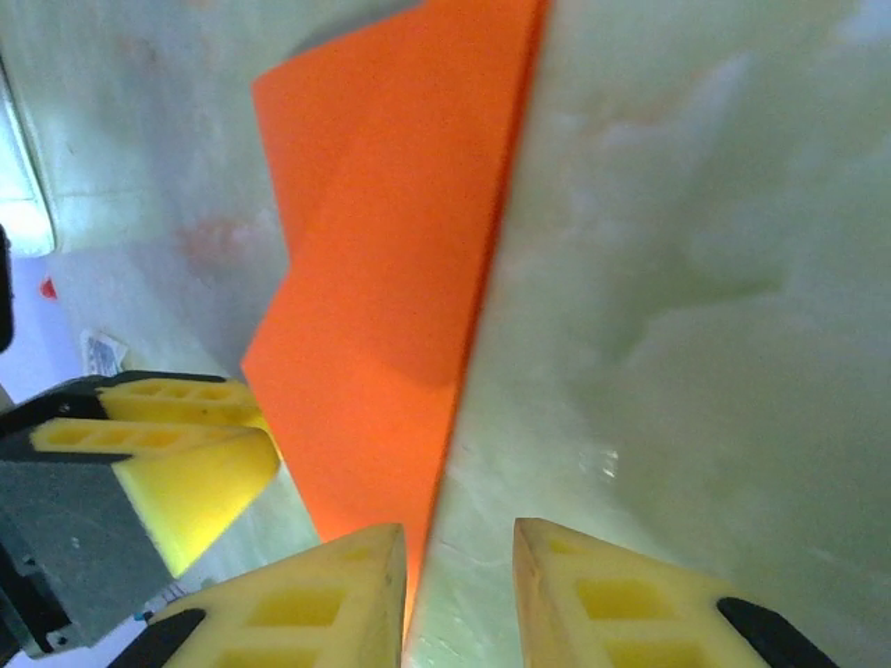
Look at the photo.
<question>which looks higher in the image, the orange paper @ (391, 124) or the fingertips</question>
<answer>In the image, the orange paper @ (391, 124) appears higher than the fingertips.</answer>
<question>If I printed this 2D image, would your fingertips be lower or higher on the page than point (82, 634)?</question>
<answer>In the 2D image, the fingertips appear higher than point (82, 634).</answer>
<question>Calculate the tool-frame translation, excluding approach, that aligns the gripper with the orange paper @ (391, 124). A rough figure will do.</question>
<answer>It's 1 centimeter left and 6 centimeters up in the gripper's frame.</answer>
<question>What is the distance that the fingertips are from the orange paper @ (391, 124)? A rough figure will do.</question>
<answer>Around 8 centimeters, I'd say.</answer>
